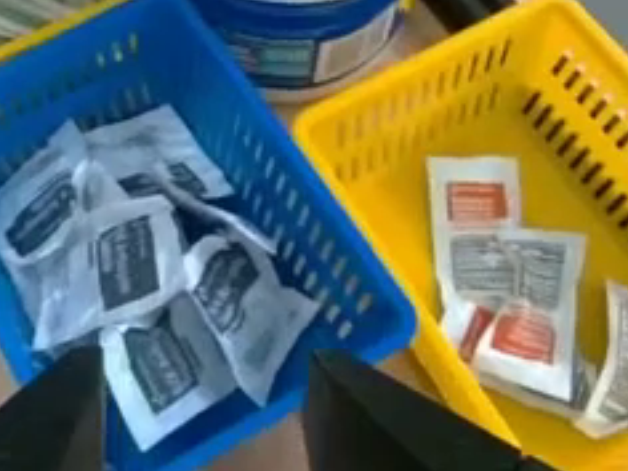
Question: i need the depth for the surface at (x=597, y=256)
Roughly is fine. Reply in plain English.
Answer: The surface at (x=597, y=256) appears at a camera distance of 341 mm.

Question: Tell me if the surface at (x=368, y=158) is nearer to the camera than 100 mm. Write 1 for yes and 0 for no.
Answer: 0

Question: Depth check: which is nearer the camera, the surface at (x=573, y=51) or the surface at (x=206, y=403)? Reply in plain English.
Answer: The surface at (x=573, y=51) and the surface at (x=206, y=403) differ in depth, and the closer of them is the surface at (x=206, y=403).

